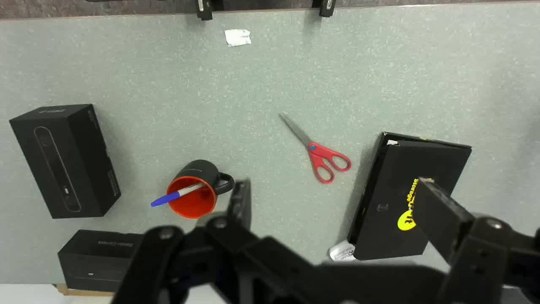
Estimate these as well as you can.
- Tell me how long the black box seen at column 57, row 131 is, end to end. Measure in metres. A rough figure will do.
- 0.21 meters
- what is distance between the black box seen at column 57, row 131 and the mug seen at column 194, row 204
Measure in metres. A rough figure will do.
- 0.26 meters
